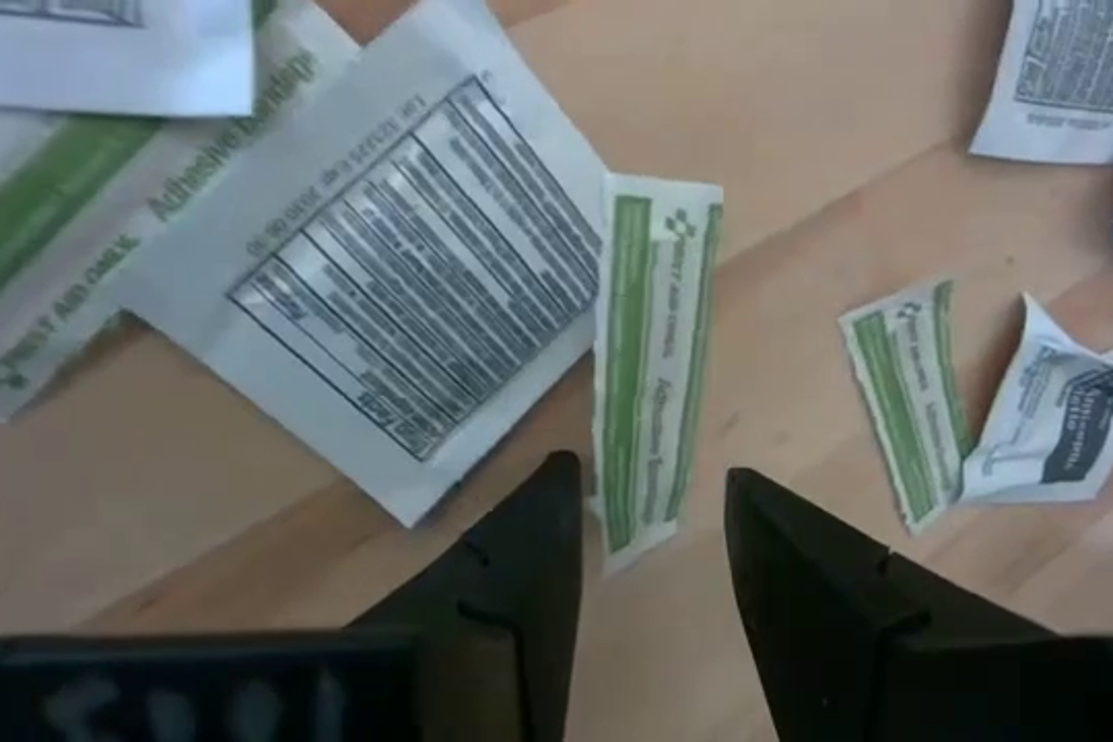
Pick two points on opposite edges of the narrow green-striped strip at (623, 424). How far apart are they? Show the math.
Actual size ≈ 5.9 cm
Edge pixels: (618, 549), (633, 197)
Apparent size = √((633 − 618)² + (549 − 197)²) = 352 px
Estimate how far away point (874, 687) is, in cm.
6.2
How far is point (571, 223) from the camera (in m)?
0.096
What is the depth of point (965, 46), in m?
0.114
